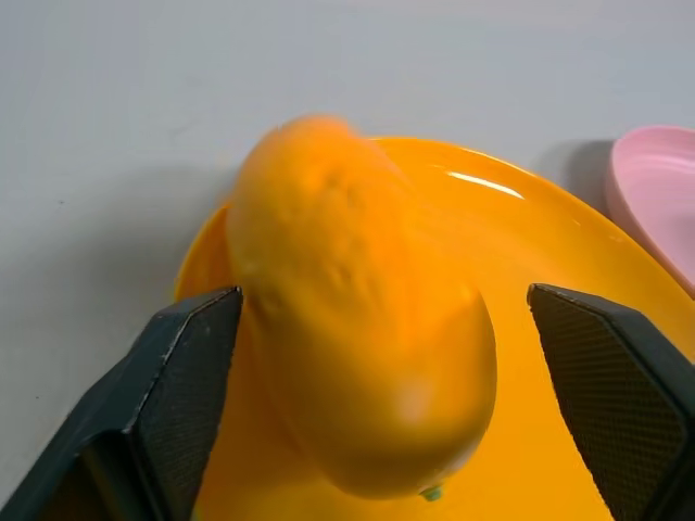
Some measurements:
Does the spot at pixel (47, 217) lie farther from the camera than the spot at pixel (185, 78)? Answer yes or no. No.
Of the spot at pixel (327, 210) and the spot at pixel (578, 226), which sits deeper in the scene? The spot at pixel (578, 226).
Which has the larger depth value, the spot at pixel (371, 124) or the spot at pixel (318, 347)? The spot at pixel (371, 124).
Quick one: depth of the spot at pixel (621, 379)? 6.9 cm.
